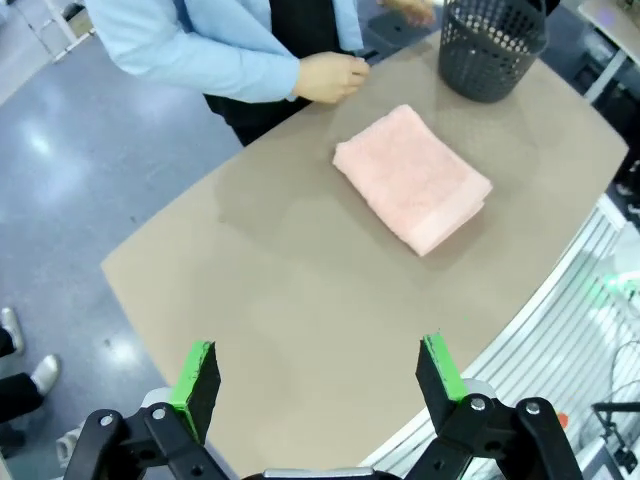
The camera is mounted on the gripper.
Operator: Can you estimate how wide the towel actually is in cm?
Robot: 24.4 cm
